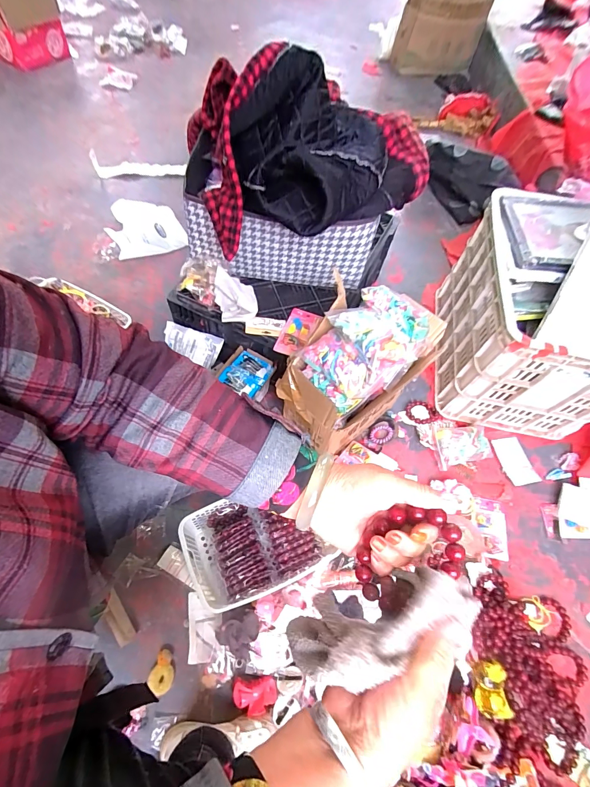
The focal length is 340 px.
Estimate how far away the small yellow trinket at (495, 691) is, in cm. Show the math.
Opposite edges: (484, 660), (496, 722)
Actual size ≈ 11.1 cm
Size in pixels = √((496 − 484)² + (722 − 660)²) = 63 px
Depth = focal length × actual size ÷ size in pixels = 340 × 11.1 ÷ 63 = 59.9 cm
